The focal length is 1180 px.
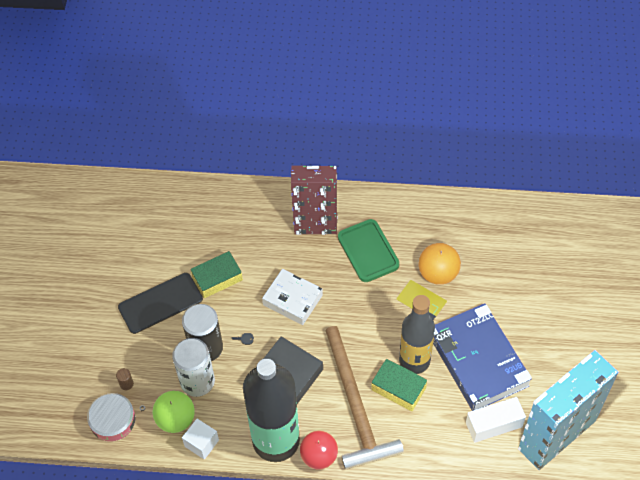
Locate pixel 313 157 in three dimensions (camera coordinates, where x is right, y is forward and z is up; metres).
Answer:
(-0.020, 3.549, 0.249)

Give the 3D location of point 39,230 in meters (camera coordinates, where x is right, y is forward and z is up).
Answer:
(-0.575, 2.411, 0.019)

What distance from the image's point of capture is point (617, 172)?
3.500 metres

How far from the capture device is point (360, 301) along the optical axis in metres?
2.311

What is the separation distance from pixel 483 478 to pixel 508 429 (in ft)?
0.338

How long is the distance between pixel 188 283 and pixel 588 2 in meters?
2.088

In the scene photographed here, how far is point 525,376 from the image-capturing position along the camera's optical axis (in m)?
2.183

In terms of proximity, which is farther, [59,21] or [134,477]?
[59,21]

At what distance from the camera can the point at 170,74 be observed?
12.229 feet

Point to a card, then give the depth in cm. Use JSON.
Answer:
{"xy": [419, 289], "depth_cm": 232.1}

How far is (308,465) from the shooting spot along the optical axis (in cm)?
210.5

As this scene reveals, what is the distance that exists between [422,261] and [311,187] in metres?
0.261

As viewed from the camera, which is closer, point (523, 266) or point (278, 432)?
point (278, 432)

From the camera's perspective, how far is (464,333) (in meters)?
2.231

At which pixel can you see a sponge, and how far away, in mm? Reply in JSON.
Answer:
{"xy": [216, 274], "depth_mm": 2308}

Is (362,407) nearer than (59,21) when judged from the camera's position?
Yes

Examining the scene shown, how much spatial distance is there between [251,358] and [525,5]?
2047mm

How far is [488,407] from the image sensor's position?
7.014ft

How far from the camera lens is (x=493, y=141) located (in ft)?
11.704
